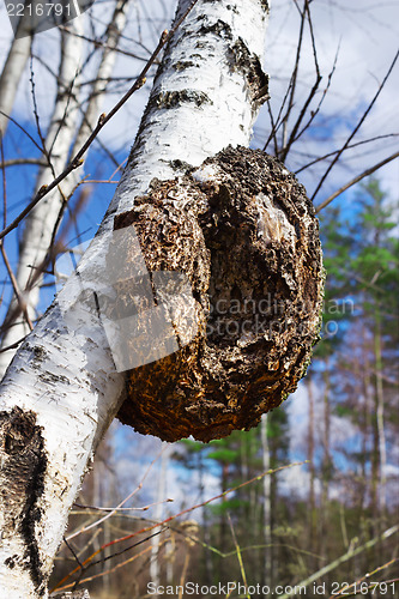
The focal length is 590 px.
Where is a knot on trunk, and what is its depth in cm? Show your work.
Location: (225, 295)
Edge pixels: (201, 439), (249, 151)
Size in the image = sqrt((249 - 201)^2 + (439 - 151)^2) = 292 px
True size: about 36.0 cm
Distance = focal length * true size / size in the image = 590 * 36.0 / 292 = 72.7 cm
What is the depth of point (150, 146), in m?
0.72
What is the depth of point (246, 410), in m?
0.76
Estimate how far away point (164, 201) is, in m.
0.68
